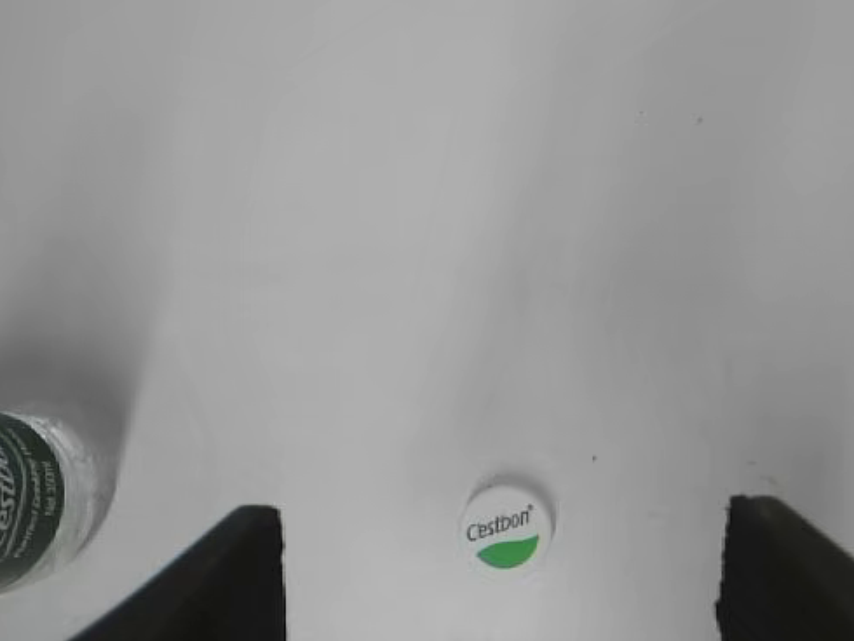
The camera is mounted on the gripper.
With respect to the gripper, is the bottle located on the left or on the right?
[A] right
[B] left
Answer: B
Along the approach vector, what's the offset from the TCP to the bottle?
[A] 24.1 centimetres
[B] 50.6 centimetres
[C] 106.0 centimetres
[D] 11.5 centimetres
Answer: D
